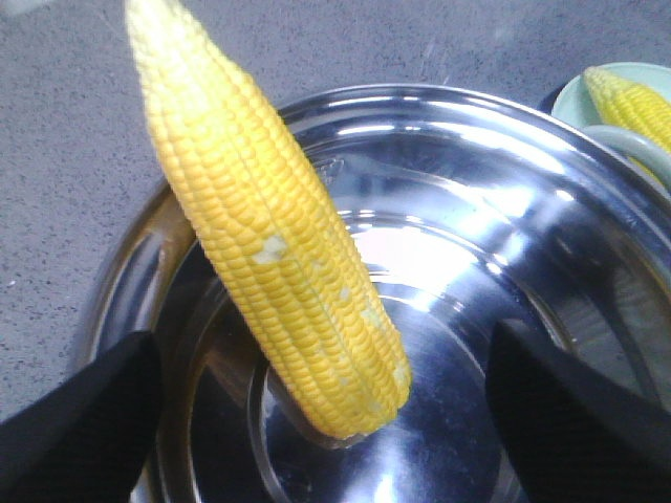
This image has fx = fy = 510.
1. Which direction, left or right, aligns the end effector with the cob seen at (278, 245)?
left
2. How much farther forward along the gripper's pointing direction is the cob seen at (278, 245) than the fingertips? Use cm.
5.4
